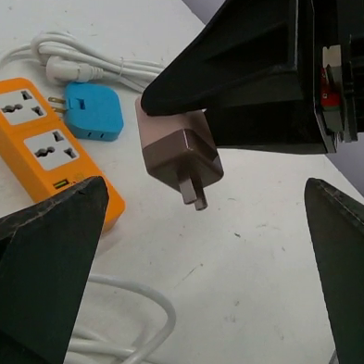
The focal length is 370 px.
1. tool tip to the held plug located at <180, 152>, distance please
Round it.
About 2 centimetres
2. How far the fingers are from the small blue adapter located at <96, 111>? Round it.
About 26 centimetres
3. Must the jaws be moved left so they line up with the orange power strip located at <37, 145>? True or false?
True
